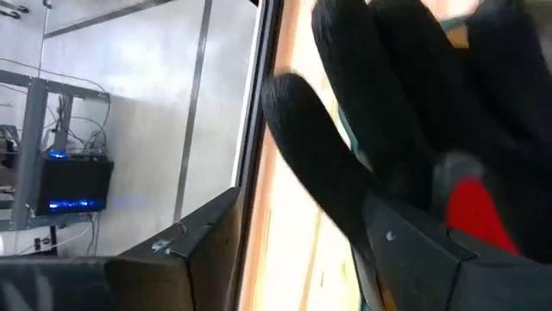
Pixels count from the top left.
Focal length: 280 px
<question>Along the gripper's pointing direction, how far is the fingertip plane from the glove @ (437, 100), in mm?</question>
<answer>9 mm</answer>
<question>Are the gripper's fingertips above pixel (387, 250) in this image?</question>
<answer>yes</answer>
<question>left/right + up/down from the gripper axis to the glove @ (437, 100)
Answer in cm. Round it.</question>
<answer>5 cm right, 4 cm up</answer>
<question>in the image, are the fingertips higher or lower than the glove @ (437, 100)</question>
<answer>lower</answer>
